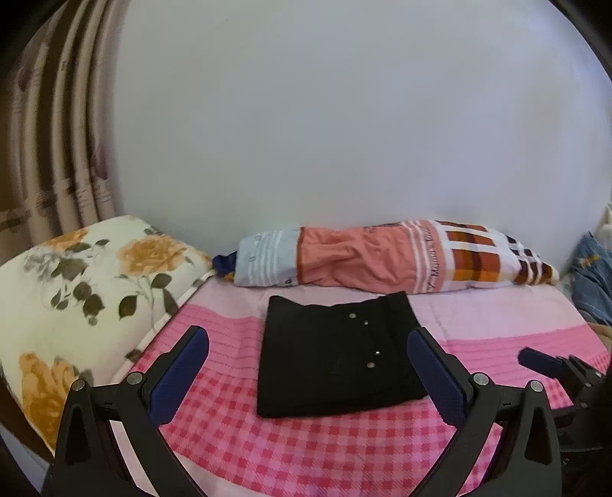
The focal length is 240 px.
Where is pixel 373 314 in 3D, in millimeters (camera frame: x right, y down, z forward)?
(112, 94, 378)

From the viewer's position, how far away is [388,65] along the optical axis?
1.319 feet

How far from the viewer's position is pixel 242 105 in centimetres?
49.7

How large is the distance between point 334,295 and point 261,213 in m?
0.30

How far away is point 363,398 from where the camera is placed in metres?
0.27

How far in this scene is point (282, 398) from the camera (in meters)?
0.28

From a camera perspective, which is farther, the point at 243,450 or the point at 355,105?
the point at 355,105

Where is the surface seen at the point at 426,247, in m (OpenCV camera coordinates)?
(0.278, -0.026, 0.495)

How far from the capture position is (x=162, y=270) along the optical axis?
1.440 ft

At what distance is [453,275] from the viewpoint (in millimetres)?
469

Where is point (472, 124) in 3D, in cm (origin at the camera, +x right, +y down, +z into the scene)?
(44.7, -36.3, 43.5)

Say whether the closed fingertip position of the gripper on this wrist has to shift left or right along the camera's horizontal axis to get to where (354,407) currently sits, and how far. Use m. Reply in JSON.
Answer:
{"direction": "right", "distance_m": 0.065}

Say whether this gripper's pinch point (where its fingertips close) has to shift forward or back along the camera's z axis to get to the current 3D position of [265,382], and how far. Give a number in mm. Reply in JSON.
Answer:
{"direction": "forward", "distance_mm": 165}

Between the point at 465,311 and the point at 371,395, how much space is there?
0.33m

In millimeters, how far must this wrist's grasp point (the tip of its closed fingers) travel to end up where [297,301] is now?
371

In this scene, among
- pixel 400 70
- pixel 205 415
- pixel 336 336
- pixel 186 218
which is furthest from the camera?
pixel 186 218

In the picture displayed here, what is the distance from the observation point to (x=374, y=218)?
0.60 metres

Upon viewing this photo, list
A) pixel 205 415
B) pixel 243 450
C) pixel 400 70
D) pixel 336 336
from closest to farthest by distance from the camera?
pixel 243 450
pixel 205 415
pixel 336 336
pixel 400 70

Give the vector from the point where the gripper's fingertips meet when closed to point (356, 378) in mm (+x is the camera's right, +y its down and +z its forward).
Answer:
(70, 130, 160)

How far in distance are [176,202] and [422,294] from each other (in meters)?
0.74

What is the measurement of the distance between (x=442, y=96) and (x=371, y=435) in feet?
2.36

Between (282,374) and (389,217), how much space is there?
476 millimetres

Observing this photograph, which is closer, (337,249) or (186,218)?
(337,249)

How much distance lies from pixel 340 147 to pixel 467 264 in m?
0.42

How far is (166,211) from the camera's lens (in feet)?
2.19

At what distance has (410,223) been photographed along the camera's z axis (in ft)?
1.85

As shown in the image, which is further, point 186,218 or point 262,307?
point 186,218
